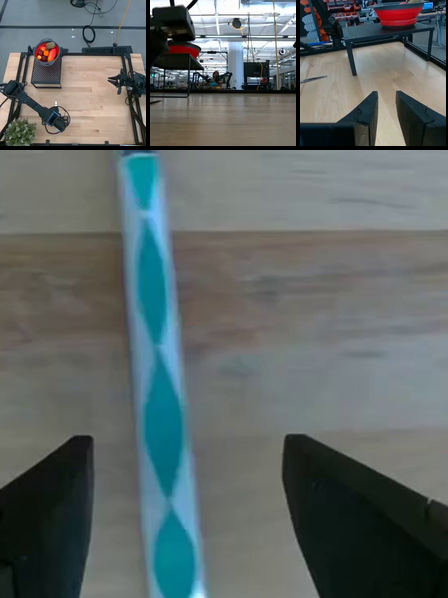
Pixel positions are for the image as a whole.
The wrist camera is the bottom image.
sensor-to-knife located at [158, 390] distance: 4.4 inches
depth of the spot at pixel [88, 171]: 3.6 inches
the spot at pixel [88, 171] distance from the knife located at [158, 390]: 1.8 inches
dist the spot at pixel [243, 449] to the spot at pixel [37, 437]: 1.9 inches
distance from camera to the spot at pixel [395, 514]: 3.0 inches
